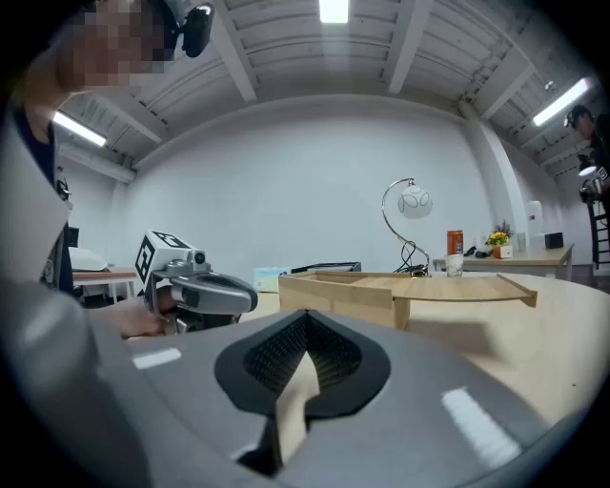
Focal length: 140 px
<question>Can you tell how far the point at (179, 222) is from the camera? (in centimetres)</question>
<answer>Looks like 119.5 centimetres.</answer>
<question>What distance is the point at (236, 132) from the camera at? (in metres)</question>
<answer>Depth: 1.215 metres.</answer>
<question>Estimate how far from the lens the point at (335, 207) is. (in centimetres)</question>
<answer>Maybe 113.0 centimetres.</answer>
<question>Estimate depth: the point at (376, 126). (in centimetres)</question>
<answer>About 119.9 centimetres from the camera.</answer>
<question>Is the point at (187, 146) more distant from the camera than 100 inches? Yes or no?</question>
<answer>No</answer>
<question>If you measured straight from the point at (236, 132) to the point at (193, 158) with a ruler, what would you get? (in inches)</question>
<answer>Estimated: 22.8 inches.</answer>
